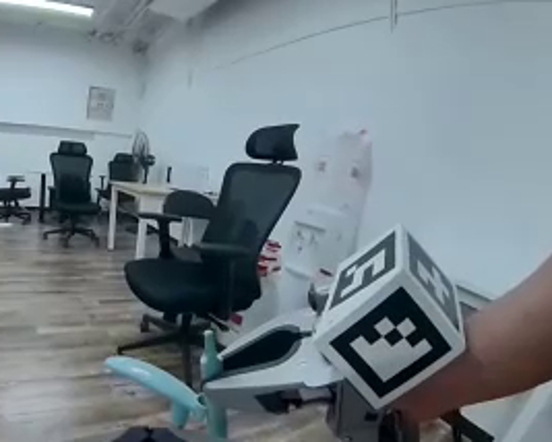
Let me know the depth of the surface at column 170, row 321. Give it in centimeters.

155.2 cm from the camera.

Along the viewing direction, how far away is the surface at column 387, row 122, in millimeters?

Around 2083 mm.

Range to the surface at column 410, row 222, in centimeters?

Approximately 193.5 cm.

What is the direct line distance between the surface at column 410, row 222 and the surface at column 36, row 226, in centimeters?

It's about 410.8 cm.

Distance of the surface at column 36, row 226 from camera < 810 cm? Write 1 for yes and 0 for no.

1

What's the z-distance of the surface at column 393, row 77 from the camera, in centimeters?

Maybe 205.7 cm.

